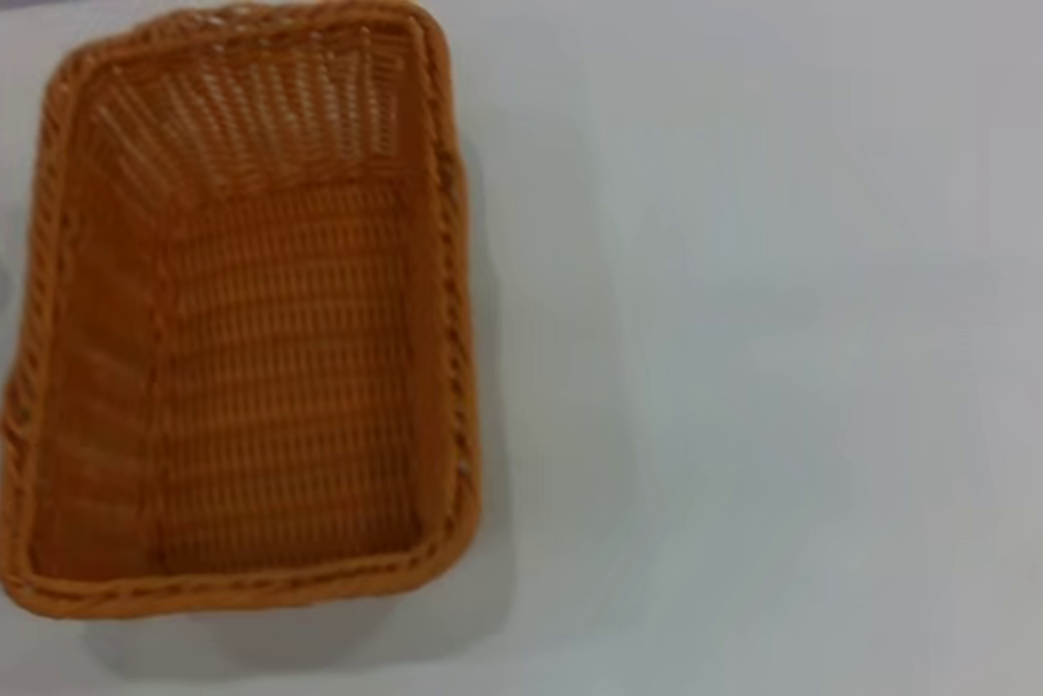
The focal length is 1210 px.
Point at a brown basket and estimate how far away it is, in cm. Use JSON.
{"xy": [240, 419], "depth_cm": 59.3}
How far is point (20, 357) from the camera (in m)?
0.527
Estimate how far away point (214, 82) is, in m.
0.615
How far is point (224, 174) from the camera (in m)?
0.649
